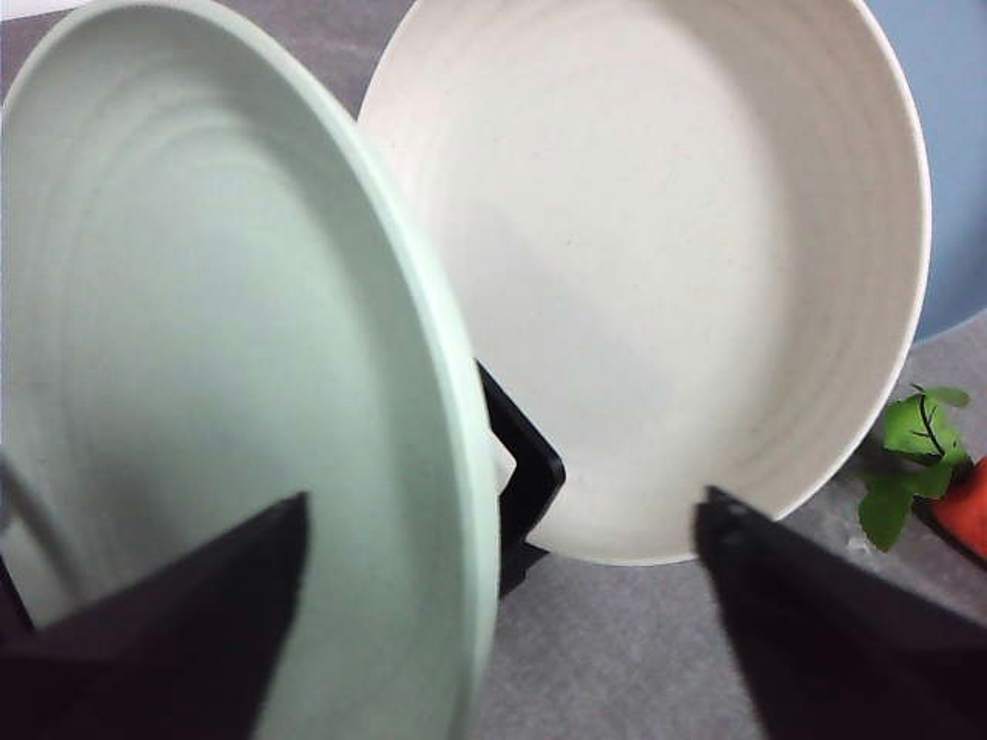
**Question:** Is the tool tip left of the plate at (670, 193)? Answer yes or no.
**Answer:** yes

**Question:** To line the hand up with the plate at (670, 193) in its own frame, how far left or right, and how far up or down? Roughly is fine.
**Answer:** right by 5 centimetres / up by 5 centimetres

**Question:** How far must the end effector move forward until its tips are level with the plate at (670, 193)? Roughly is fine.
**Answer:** 11 centimetres

